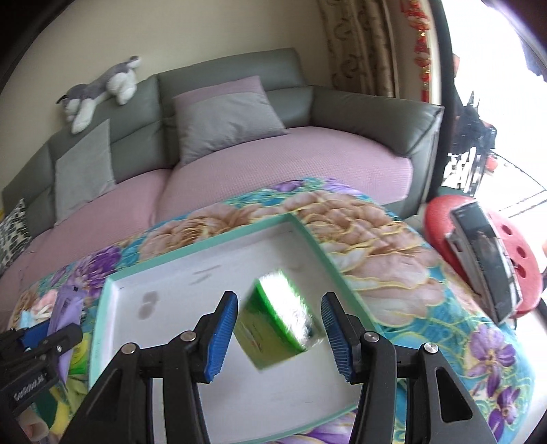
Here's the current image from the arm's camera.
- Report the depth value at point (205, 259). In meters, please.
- 0.269 m
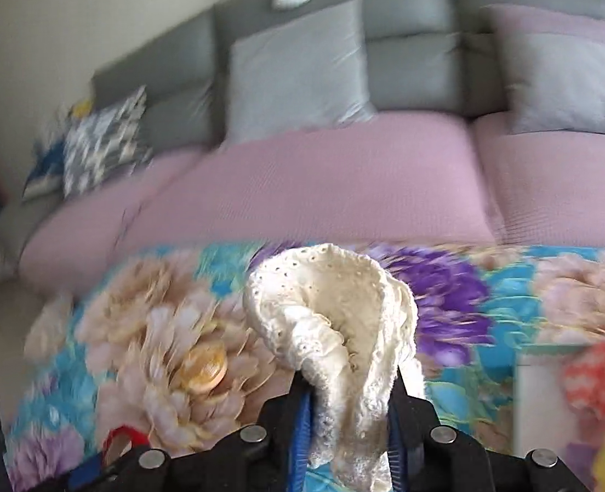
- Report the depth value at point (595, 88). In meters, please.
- 0.449 m
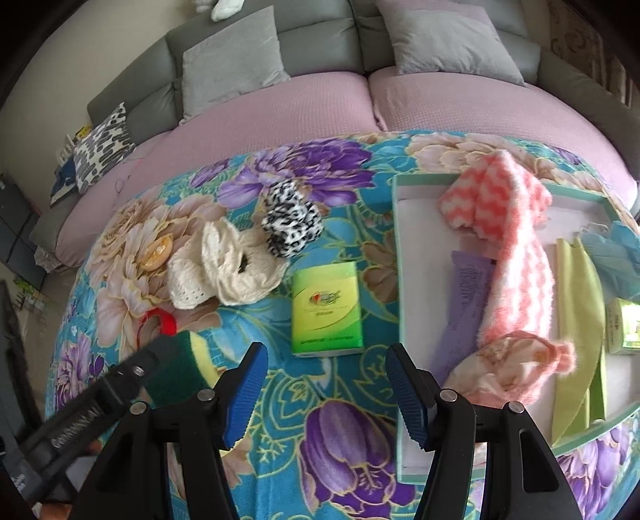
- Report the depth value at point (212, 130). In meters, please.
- 0.457 m
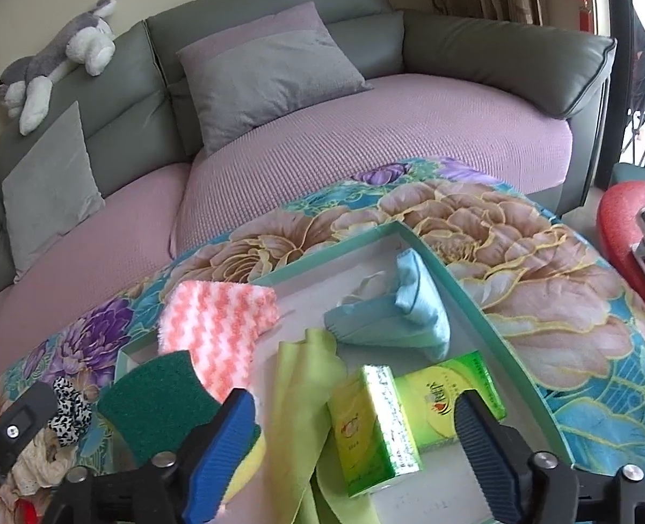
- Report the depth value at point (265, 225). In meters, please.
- 0.399 m
